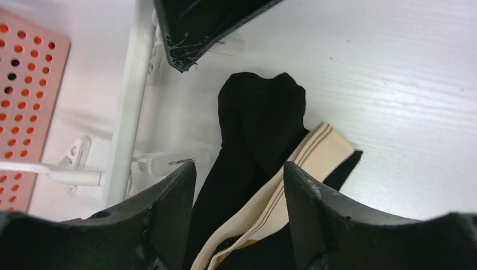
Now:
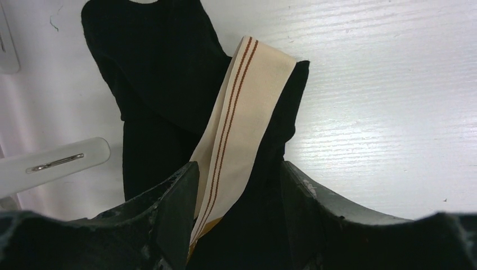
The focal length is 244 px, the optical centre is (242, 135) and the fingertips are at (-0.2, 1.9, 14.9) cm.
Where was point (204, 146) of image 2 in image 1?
[269, 186]
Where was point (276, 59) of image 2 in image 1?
[341, 143]
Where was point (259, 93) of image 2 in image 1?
[321, 161]
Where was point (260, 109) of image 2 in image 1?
[319, 171]
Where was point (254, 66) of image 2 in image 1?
[324, 143]
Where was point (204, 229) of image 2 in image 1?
[243, 243]
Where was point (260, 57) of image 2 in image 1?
[330, 139]
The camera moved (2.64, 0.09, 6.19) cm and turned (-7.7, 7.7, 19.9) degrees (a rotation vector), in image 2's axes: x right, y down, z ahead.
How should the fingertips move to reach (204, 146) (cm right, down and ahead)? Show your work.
In image 1: (269, 186)
Lens distortion: small
Corrected for the turn = (269, 186) rotated by (7.7, -7.7, -19.9) degrees = (246, 147)
Disparity in x = 246 − 204 = 42 px
Pixels from centre = 246 − 242 = 4 px
Depth = (focal length × move right − pixels from centre × move ahead) ÷ disparity = (244 × 2.64 − 4 × 6.19) ÷ 42 = (644.16 − 24.76) ÷ 42 = 619.4 ÷ 42 = 14.7 cm
Right of the camera = (x − centre x) × depth ÷ focal length = (204 − 242) × 14.7 ÷ 244 = -2.3 cm
Down from the camera = (y − centre y) × depth ÷ focal length = (146 − 135) × 14.7 ÷ 244 = 0.7 cm
From the fingertips = (right, down, depth) − fingertips = (-2.3, 0.7, 14.7) − (-0.2, 1.9, 14.9) = (-2.1, -1.2, -0.2) cm
Between the fingers? maybe
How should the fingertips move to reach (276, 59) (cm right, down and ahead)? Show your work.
In image 1: (341, 143)
Lens distortion: small
Corrected for the turn = (341, 143) rotated by (7.7, -7.7, -19.9) degrees = (298, 83)
Disparity in y = 83 − 59 = 24 px
Pixels from centre = 83 − 135 = -52 px
Depth = (focal length × move down − pixels from centre × move ahead) ÷ disparity = (244 × 0.09 − (-52) × 6.19) ÷ 24 = (21.96 − (-321.88)) ÷ 24 = 343.84 ÷ 24 = 14.3 cm
Right of the camera = (x − centre x) × depth ÷ focal length = (276 − 242) × 14.3 ÷ 244 = 2.0 cm
Down from the camera = (y − centre y) × depth ÷ focal length = (59 − 135) × 14.3 ÷ 244 = -4.5 cm
From the fingertips = (right, down, depth) − fingertips = (2.0, -4.5, 14.3) − (-0.2, 1.9, 14.9) = (2.2, -6.4, -0.6) cm
Between the fingers? no
